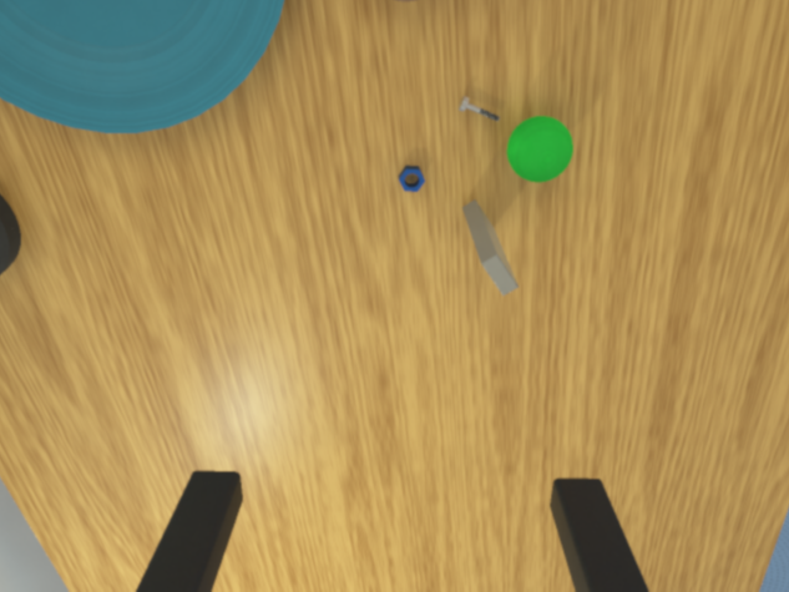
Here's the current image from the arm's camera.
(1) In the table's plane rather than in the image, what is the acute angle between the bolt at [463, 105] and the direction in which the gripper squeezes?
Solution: Approximately 22 degrees
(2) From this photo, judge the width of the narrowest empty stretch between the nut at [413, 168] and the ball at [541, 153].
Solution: Approximately 5.8 centimeters
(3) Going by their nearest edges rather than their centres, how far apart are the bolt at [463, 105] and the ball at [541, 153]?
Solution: Approximately 1.2 centimeters
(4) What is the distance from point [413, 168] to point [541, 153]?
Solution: Approximately 8.8 centimeters
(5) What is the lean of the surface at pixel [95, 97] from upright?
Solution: Approximately 71 degrees
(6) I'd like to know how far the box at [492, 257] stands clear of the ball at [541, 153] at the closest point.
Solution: Approximately 3.5 centimeters
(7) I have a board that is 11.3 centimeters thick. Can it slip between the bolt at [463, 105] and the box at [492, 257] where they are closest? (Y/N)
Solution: N
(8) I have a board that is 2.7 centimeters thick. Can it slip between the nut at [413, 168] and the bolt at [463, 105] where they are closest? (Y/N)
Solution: Y
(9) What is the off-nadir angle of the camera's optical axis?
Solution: Approximately 31 degrees
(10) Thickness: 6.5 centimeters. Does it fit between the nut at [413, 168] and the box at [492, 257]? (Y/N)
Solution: N
